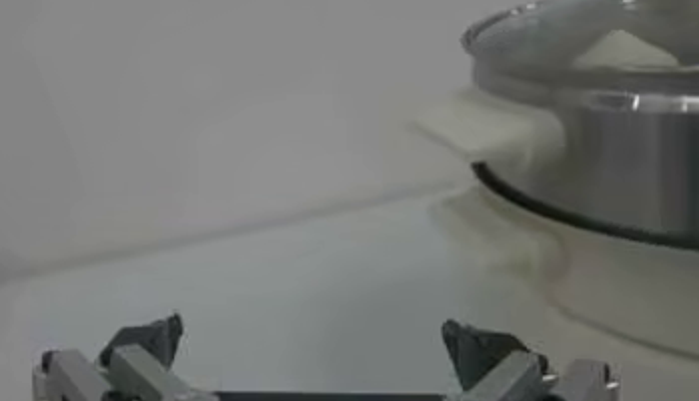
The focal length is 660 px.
which is deeper the surface at column 263, row 39 or the surface at column 677, row 341
Tell me briefly.
Answer: The surface at column 263, row 39.
What depth does the camera see the surface at column 693, row 365 at? Tell me briefly.
Answer: Close to 11.7 inches.
Say how far the surface at column 47, row 25 is from the surface at column 677, row 341. Tell me briefly.
Answer: About 22.9 inches, straight-line.
Depth estimate for the surface at column 175, row 205, please. Tell me briefly.
Answer: Close to 27.1 inches.
What's the depth to the surface at column 253, row 151? Tell me briefly.
Answer: I'd estimate 27.1 inches.
closest to cam between the surface at column 405, row 363 and the surface at column 47, row 25? Tell me briefly.
Answer: Should be the surface at column 405, row 363.
how far apart the surface at column 263, row 39 and the surface at column 693, row 365
Tell me briefly.
Answer: I'd say 19.1 inches.
